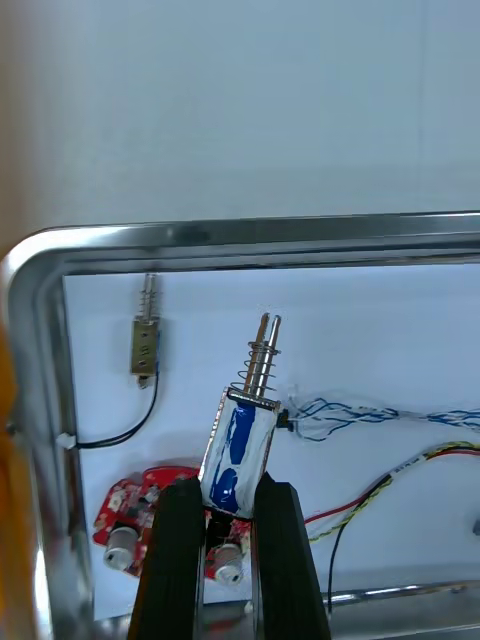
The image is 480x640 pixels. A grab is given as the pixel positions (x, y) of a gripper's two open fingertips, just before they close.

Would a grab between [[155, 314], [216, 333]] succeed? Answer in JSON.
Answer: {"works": false, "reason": "finger_hits_object"}

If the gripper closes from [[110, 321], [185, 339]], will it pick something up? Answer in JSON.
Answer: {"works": true}

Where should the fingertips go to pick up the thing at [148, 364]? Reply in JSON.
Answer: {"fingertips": [[113, 330], [179, 334]]}

